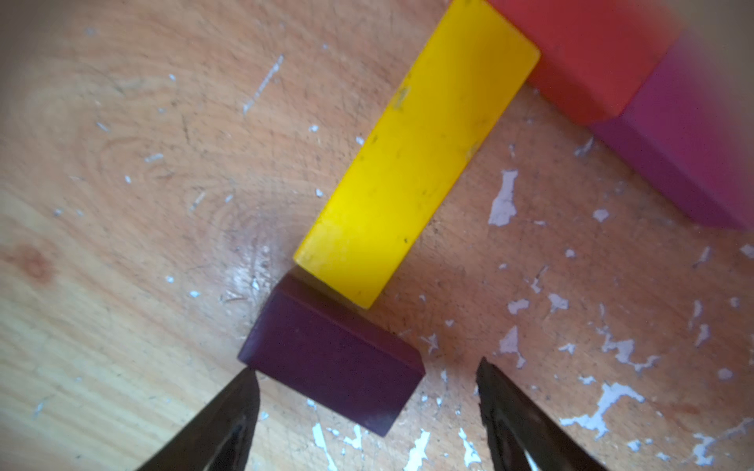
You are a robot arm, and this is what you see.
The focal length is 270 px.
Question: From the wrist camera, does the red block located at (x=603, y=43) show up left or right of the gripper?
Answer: right

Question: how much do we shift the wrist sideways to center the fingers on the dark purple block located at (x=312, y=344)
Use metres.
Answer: 0.020 left

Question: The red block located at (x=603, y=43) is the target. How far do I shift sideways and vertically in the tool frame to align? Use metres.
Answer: 0.070 right; 0.099 up

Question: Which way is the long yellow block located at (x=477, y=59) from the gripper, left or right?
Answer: right

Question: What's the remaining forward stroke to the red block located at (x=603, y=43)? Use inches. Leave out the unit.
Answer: 1.3

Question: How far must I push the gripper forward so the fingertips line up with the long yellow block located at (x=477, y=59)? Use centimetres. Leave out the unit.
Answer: 3.2

